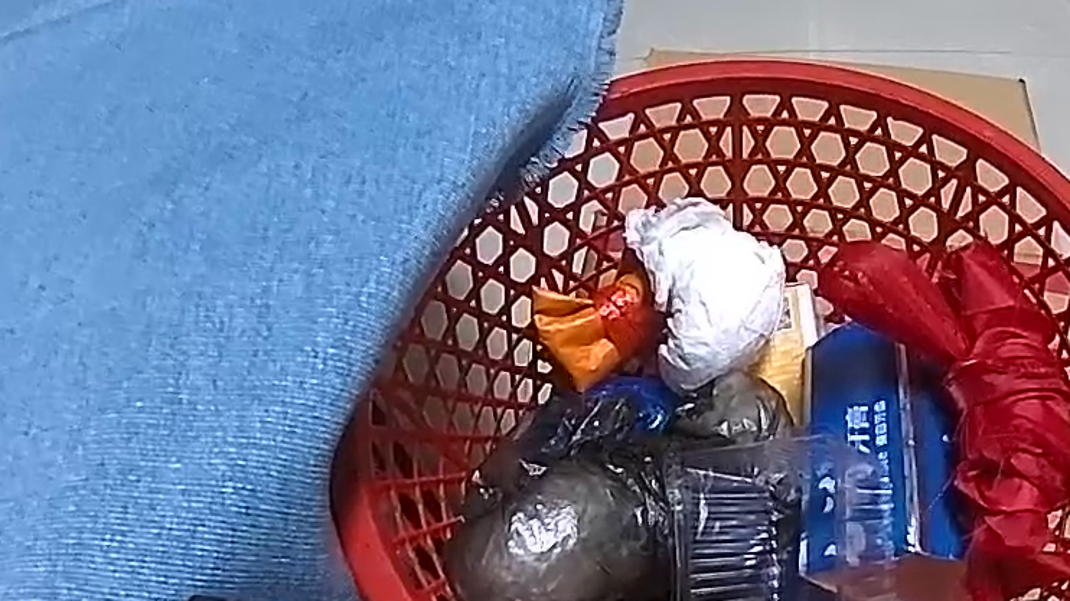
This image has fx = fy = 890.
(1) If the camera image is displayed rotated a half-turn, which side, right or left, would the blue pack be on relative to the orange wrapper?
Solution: Left
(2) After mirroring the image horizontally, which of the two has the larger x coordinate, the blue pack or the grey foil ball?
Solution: The grey foil ball
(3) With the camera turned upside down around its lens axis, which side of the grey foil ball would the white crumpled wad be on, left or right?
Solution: Left
